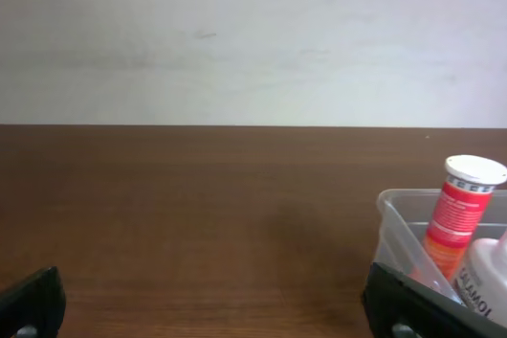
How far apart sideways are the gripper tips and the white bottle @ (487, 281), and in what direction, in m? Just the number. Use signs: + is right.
0.167
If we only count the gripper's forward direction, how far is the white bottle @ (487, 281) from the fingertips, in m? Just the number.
0.070
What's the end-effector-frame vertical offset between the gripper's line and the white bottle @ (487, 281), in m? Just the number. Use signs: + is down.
0.072
